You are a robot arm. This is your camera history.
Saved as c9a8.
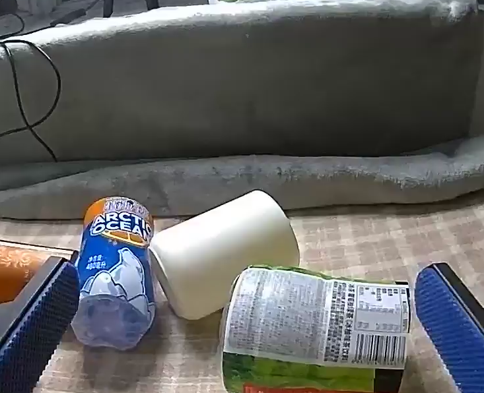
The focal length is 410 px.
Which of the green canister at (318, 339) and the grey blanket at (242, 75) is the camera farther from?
grey blanket
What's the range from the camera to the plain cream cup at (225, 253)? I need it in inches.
10.9
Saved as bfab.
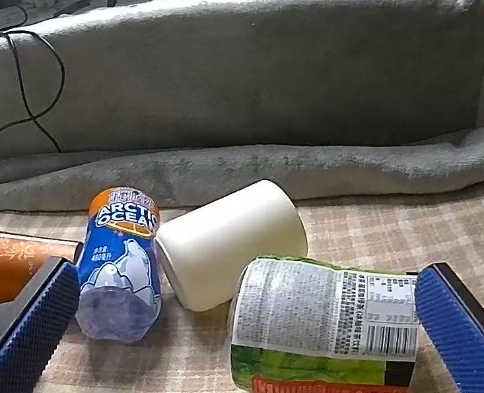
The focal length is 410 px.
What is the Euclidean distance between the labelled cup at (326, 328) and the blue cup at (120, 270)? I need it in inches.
5.5
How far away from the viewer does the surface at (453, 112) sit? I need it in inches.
15.9
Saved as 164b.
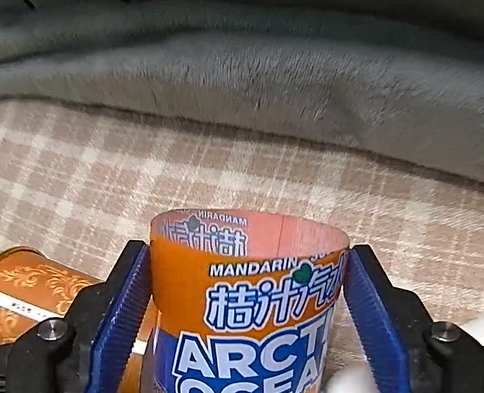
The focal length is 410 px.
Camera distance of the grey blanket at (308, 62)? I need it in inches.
6.7
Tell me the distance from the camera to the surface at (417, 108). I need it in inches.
6.2
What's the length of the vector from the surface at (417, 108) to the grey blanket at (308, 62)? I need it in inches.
2.0
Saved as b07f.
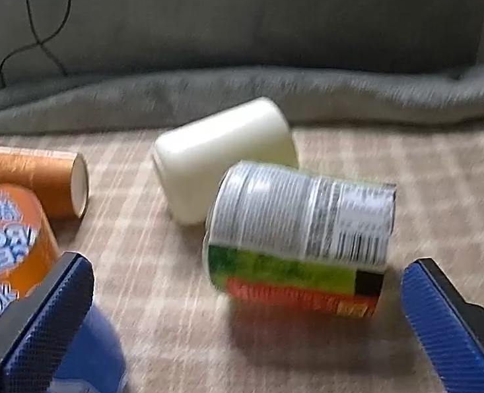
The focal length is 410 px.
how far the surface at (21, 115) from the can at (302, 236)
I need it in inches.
15.5
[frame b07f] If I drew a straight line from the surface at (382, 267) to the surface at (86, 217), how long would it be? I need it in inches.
9.8
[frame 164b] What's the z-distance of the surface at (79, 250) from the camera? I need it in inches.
8.9
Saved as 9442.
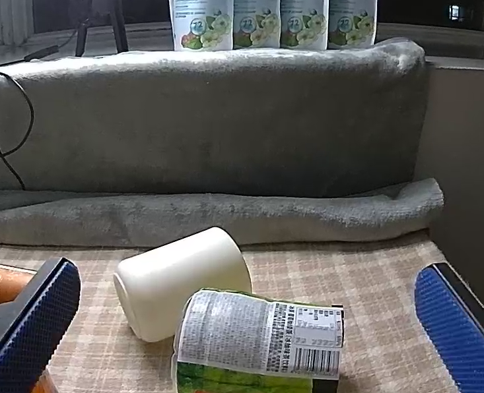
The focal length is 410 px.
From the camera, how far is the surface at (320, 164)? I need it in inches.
18.3
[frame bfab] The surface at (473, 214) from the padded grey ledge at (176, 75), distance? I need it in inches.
12.8
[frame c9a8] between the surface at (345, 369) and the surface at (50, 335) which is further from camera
surface at (345, 369)
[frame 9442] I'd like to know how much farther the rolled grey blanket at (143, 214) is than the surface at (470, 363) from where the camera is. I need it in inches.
14.0
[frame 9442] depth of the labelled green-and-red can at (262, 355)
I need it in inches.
8.6
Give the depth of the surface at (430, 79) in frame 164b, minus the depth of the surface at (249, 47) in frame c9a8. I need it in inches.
-8.9
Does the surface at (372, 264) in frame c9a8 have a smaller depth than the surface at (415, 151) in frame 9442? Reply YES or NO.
YES
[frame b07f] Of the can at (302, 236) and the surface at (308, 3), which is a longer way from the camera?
surface at (308, 3)
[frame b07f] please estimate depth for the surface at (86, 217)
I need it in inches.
13.2
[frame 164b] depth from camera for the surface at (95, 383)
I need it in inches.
2.8
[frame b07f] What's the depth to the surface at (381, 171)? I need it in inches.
13.5
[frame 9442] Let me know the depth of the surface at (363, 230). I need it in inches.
16.7
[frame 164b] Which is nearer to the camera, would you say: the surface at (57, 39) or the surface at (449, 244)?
surface at (449, 244)
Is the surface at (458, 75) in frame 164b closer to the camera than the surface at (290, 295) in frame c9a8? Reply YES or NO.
YES
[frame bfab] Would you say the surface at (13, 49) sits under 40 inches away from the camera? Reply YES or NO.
YES
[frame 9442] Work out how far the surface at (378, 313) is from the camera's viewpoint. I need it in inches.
13.4
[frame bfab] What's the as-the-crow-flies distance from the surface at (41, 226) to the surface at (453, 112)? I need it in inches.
18.7
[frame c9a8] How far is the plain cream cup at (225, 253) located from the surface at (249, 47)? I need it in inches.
8.3
